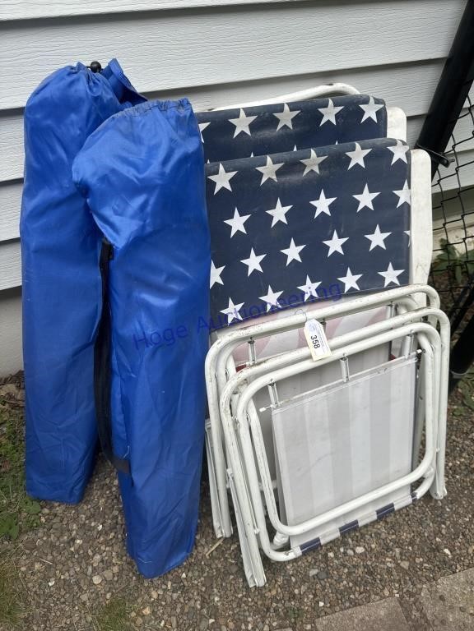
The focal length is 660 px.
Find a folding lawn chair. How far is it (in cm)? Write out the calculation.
Position in the image: (290, 136)
Edges: (217, 534), (316, 87)
Apparent size = sqrt((316 - 217)**2 + (534 - 87)**2) = 458 px
Real size ~ 91.7 cm
Depth = focal length * real size / apparent size = 660 * 91.7 / 458 = 132.1 cm
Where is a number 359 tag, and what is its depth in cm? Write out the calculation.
Position in the image: (317, 339)
Edges: (309, 320), (322, 357)
Apparent size = sqrt((322 - 309)**2 + (357 - 320)**2) = 39 px
Real size ~ 7.2 cm
Depth = focal length * real size / apparent size = 660 * 7.2 / 39 = 121.8 cm
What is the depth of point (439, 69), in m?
1.697
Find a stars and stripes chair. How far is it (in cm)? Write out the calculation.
Position in the image: (292, 255)
Edges: (249, 580), (332, 100)
Apparent size = sqrt((332 - 249)**2 + (580 - 100)**2) = 487 px
Real size ~ 94.6 cm
Depth = focal length * real size / apparent size = 660 * 94.6 / 487 = 128.2 cm
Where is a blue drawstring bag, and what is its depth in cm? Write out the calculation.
Position in the image: (152, 320)
Edges: (146, 106), (162, 573)
Apparent size = sqrt((162 - 146)**2 + (573 - 106)**2) = 467 px
Real size ~ 78.9 cm
Depth = focal length * real size / apparent size = 660 * 78.9 / 467 = 111.5 cm
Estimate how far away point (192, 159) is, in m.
1.054
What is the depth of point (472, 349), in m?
1.512
